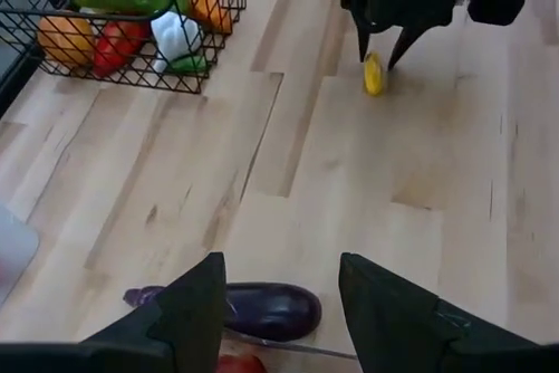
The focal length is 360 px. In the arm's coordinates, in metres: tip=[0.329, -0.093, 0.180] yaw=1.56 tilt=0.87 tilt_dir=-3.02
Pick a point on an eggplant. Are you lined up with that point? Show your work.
Eggplant: pixel (273, 312)
Where the gripper would land if it went straight down: (303, 352)
Gap right in the picture ≈ -0.018 m
Gap up in the picture ≈ 0.022 m
Picture right, in the arm's axes = (cos(yaw), sin(yaw)) = (cos(1.56), sin(1.56)) = (0.011, 1.000)
Picture up, in the arm's axes = (-sin(yaw), cos(yaw)) = (-1.000, 0.011)
Move = gap right * picture right + gap up * picture up = -0.018 * (0.011, 1.000) + 0.022 * (-1.000, 0.011) = (-0.022, -0.018) m
Target = tip + move = (0.329, -0.093) + (-0.022, -0.018) = (0.307, -0.111) m
Length of the move = sqrt((-0.022)^2 + (-0.018)^2) = 0.028 m
Lined up (within 0.02 m)? 0.028 >= 0.02, so no
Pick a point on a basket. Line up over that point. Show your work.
Basket: pixel (164, 45)
Where the gripper would land if it went straight down: (303, 352)
Gap right in the picture ≈ -0.137 m
Gap up in the picture ≈ 0.332 m
Picture right, in the arm's axes = (cos(yaw), sin(yaw)) = (cos(1.56), sin(1.56)) = (0.011, 1.000)
Picture up, in the arm's axes = (-sin(yaw), cos(yaw)) = (-1.000, 0.011)
Move = gap right * picture right + gap up * picture up = -0.137 * (0.011, 1.000) + 0.332 * (-1.000, 0.011) = (-0.334, -0.133) m
Target = tip + move = (0.329, -0.093) + (-0.334, -0.133) = (-0.005, -0.226) m
Length of the move = sqrt((-0.334)^2 + (-0.133)^2) = 0.360 m
Lined up already (within 0.02 m)? 0.360 >= 0.02, so no
